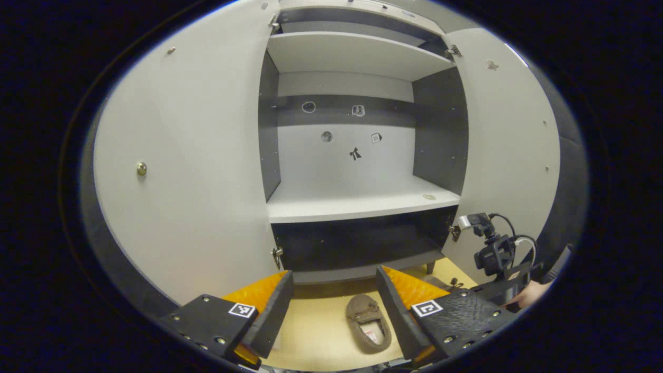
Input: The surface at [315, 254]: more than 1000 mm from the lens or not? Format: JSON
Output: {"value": false}
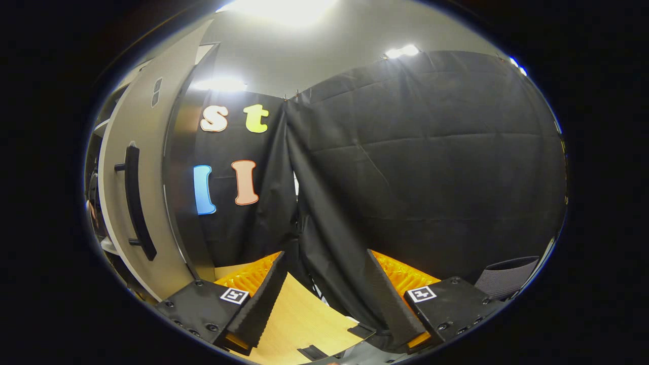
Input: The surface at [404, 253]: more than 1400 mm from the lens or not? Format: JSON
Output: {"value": false}
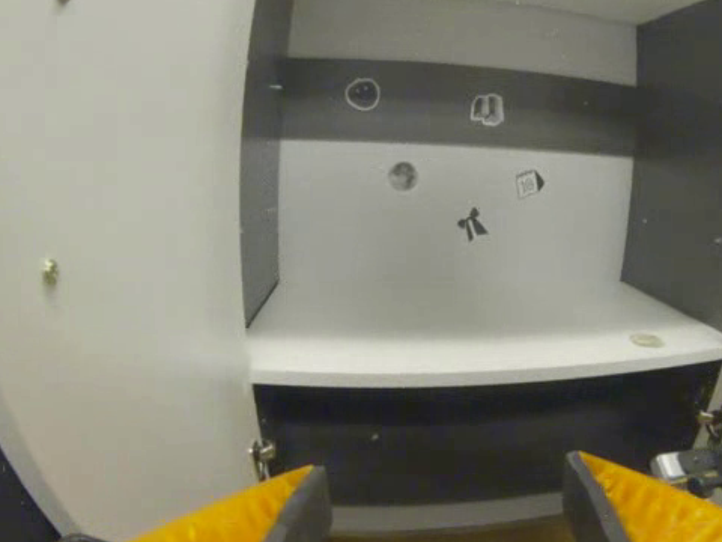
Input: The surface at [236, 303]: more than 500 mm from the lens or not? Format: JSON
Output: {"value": false}
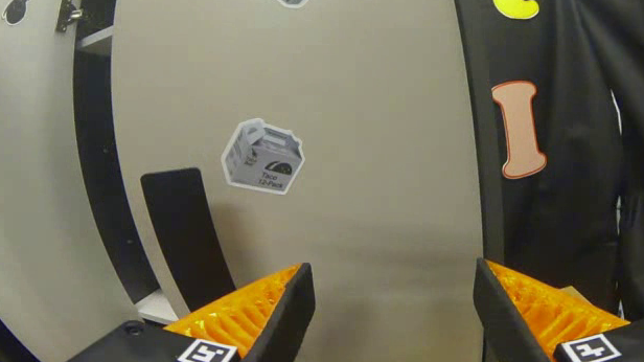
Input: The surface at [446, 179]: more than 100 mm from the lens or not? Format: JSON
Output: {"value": true}
